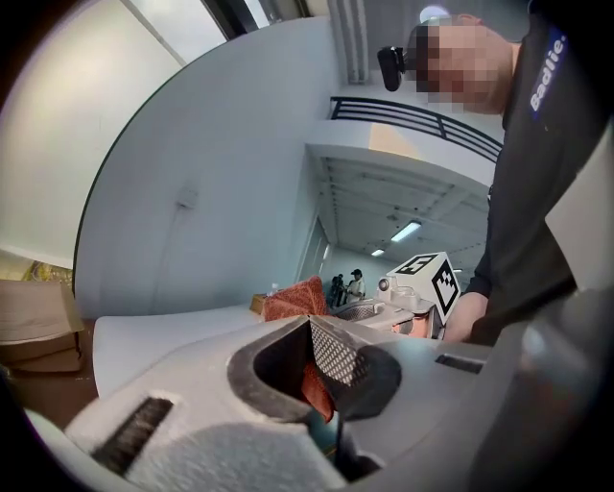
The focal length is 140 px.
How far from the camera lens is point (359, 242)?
4.653m

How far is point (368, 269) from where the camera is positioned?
4.227 m

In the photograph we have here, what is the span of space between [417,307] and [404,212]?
2875 mm

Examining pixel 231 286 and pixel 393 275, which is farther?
pixel 231 286

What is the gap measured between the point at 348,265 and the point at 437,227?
261.3 centimetres

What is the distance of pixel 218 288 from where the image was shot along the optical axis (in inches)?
31.05

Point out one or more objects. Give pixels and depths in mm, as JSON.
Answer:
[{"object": "cloth", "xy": [293, 300], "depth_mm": 151}]

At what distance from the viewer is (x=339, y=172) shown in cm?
202.7

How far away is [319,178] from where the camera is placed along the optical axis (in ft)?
6.619

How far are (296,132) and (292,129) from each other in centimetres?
9.5

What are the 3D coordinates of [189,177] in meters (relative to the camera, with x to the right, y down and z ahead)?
(-0.504, -0.292, 0.481)

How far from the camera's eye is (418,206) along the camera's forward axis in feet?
6.641

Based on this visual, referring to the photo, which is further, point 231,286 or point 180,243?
point 231,286

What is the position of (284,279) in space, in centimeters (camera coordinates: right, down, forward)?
(-30.1, 42.8, 181.5)

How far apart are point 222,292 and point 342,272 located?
387.2cm

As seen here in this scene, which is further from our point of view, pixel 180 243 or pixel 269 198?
pixel 269 198

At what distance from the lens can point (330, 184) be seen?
229.7cm

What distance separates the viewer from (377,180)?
1.886 m
